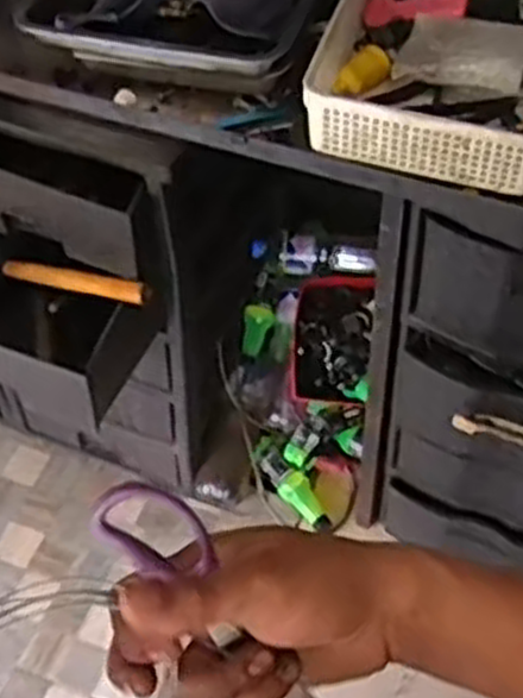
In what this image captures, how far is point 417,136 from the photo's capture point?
830 mm

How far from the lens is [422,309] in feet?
3.459

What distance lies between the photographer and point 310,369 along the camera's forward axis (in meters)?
1.516

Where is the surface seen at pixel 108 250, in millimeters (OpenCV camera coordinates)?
(-187, -125, 1134)

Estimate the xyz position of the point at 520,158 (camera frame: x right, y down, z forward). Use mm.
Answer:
(239, -175, 811)

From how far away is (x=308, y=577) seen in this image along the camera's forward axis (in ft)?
1.362

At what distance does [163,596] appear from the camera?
1.272ft

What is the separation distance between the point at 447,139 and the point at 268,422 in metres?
0.857

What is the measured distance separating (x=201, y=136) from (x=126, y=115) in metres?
0.088

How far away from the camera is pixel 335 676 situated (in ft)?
1.502

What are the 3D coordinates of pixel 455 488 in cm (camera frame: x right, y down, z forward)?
(28.5, 19.8, 134.4)

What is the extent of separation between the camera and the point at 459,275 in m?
0.977

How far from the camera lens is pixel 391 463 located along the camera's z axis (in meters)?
1.396

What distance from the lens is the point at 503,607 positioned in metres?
0.434
